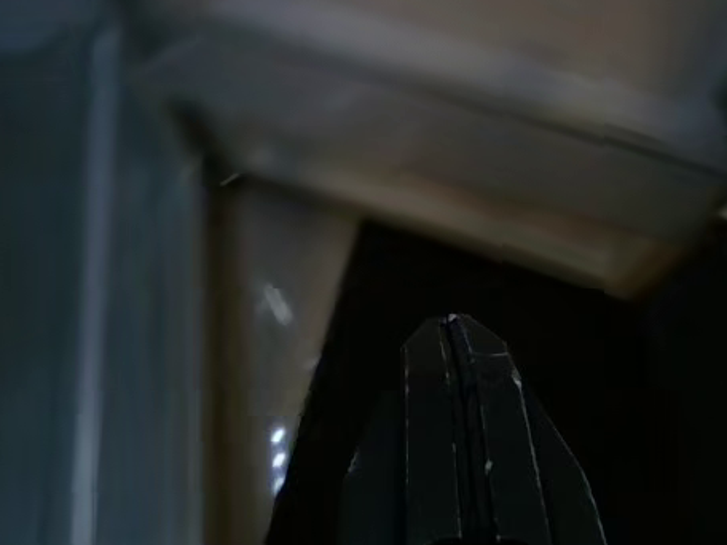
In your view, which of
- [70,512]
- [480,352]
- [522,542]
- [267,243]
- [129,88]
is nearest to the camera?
[522,542]

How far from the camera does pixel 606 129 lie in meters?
0.434

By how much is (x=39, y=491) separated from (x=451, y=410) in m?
0.424

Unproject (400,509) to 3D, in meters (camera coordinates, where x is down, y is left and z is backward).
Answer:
(0.025, -0.004, -0.068)

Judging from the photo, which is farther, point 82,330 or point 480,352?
point 82,330

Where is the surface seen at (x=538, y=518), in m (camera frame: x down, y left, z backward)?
(0.026, -0.019, -0.067)

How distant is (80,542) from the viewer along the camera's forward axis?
1.325 ft

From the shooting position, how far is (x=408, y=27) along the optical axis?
1.529ft

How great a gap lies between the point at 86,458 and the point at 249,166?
1.502 ft

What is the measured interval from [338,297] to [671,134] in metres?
0.459

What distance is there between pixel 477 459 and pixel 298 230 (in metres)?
0.769

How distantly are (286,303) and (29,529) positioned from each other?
413mm

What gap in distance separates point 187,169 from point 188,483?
0.359 metres

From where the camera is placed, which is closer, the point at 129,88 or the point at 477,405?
the point at 477,405

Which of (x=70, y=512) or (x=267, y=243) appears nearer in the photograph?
(x=70, y=512)

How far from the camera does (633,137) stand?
428 mm

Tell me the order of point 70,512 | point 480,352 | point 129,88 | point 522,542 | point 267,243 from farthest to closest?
point 267,243
point 129,88
point 70,512
point 480,352
point 522,542

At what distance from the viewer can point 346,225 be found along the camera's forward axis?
32.80 inches

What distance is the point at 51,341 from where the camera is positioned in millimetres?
471

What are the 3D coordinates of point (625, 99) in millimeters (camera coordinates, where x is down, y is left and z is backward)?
(-118, -179, -420)

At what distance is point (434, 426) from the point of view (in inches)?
3.05

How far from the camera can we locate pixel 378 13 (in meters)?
0.468

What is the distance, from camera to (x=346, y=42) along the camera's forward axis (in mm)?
493
